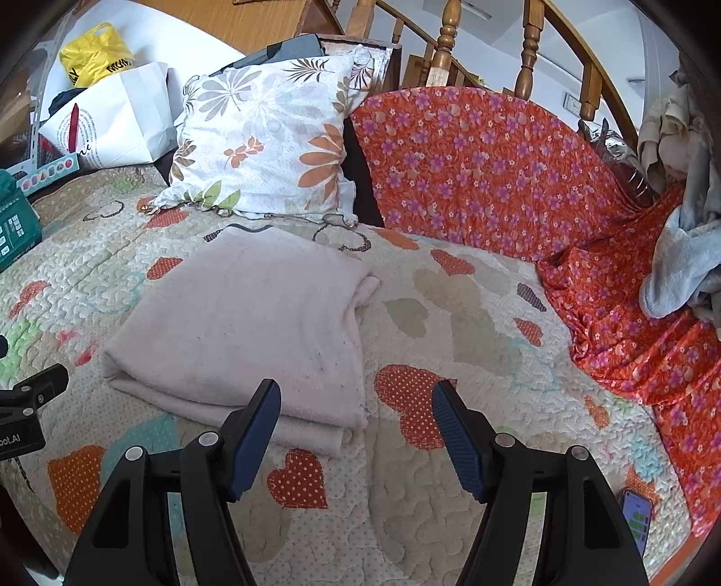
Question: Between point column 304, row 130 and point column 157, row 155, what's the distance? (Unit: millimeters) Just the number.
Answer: 489

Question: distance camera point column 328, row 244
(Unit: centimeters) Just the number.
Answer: 44.3

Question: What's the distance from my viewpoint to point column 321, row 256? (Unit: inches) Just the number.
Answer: 12.7

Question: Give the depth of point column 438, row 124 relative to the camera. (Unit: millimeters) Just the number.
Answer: 460

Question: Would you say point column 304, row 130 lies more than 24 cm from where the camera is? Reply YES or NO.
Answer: YES

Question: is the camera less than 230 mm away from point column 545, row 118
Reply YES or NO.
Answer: NO

